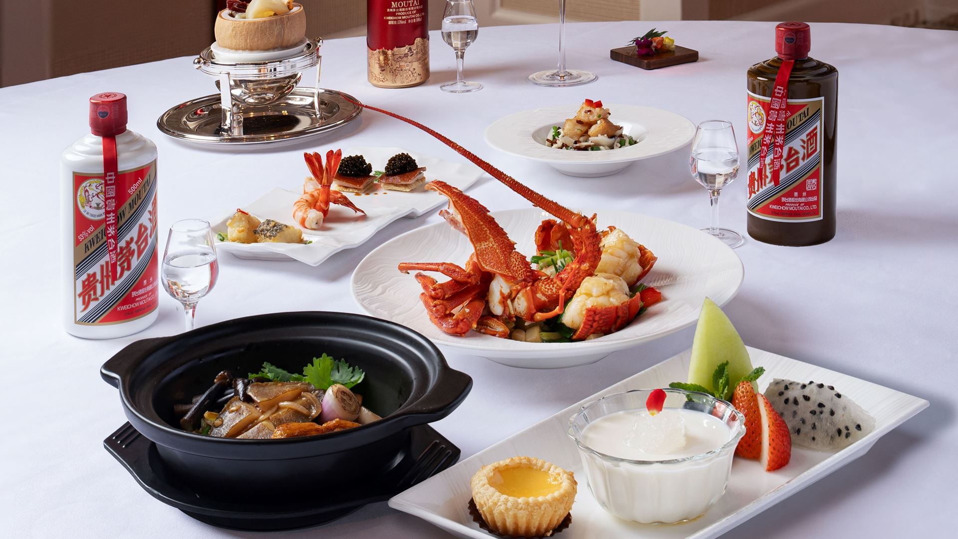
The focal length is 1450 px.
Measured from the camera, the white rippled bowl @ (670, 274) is 1.199 m away.
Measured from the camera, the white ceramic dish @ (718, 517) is 0.908 m away.
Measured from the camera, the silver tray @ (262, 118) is 1.782 m away.
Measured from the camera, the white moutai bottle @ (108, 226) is 1.148 m away.
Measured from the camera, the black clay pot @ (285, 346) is 1.015 m away.
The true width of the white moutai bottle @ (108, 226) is 0.075 m.
